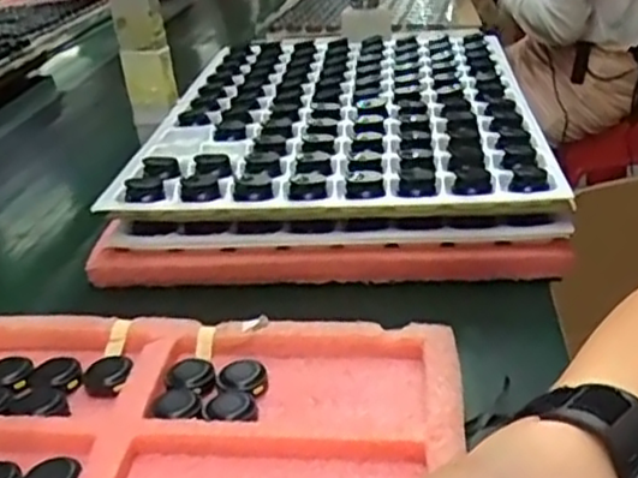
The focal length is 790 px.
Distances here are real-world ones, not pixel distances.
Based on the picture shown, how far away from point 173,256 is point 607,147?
1.207m

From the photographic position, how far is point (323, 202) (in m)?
0.602

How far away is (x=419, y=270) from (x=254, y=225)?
0.434 feet

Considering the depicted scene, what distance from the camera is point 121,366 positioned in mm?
498

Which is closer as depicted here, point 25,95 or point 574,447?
point 574,447

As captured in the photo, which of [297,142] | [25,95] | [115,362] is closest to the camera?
[115,362]

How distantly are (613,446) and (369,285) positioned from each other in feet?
1.056

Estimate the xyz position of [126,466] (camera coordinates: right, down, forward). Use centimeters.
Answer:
(-10.2, 12.1, 42.5)

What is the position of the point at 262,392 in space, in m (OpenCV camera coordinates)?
(-0.034, 0.093, 0.483)

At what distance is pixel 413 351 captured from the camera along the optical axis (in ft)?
1.660

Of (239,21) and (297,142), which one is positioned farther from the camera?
(239,21)

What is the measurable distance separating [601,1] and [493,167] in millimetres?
934

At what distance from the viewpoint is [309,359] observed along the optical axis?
51.2cm

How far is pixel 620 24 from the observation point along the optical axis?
4.722ft

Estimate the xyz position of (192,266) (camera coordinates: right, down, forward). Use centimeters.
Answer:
(-9.8, 2.1, 62.3)

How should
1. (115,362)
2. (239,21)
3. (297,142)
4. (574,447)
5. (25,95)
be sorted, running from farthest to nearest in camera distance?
1. (239,21)
2. (25,95)
3. (297,142)
4. (115,362)
5. (574,447)

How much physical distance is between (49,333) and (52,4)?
1498mm

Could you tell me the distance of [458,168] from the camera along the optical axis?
619 mm

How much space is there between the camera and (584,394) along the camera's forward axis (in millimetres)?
317

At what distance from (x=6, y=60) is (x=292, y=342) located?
995 millimetres

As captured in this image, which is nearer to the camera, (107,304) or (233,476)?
(233,476)

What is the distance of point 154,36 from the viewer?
824 millimetres

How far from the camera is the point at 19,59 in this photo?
1334mm
